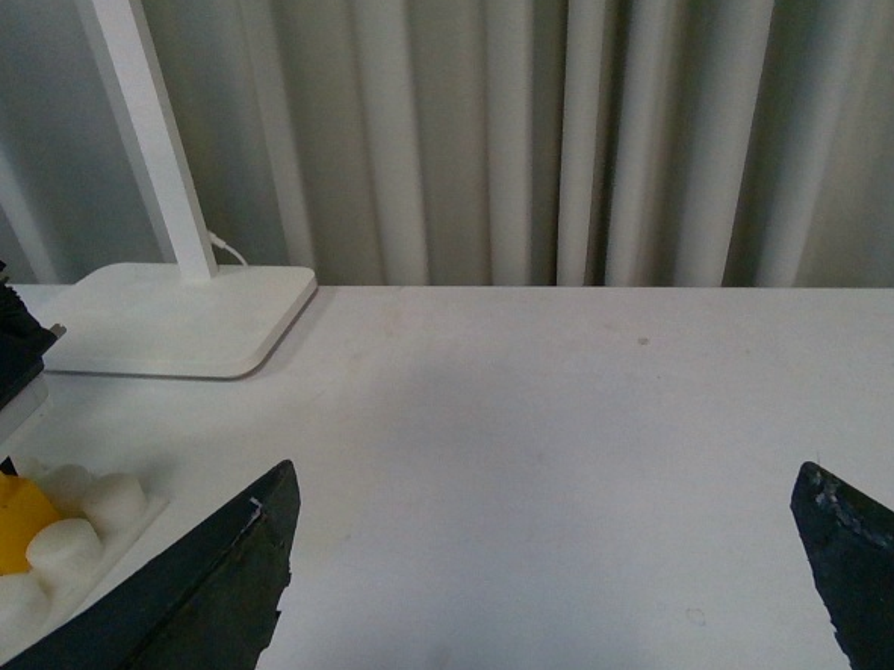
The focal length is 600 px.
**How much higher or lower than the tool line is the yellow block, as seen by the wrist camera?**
12.8 cm down.

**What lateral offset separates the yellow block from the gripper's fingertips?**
21.1 cm left.

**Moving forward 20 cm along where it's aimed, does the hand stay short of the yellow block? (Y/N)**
N.

